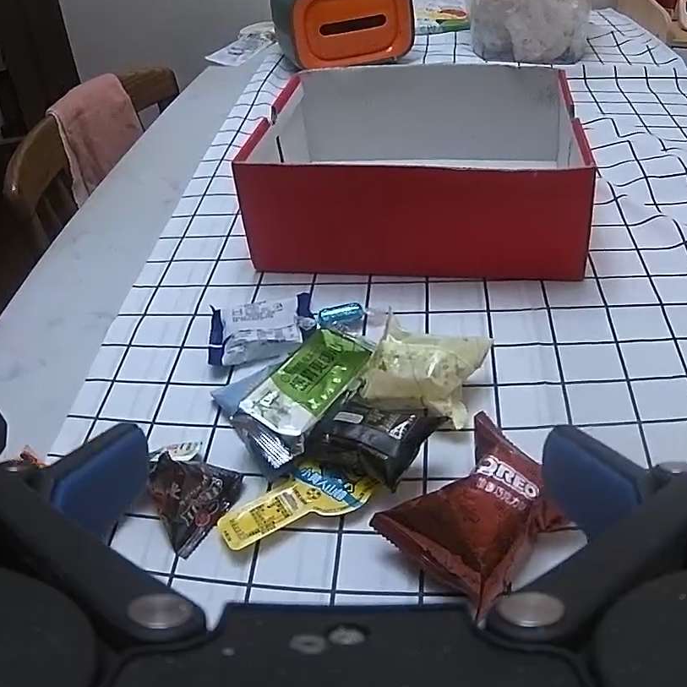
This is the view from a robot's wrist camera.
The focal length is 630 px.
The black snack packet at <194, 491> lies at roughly 34 centimetres from the camera.
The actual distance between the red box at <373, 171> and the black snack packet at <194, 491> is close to 25 centimetres.
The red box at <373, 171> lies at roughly 45 centimetres from the camera.
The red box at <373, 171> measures 27 centimetres across.
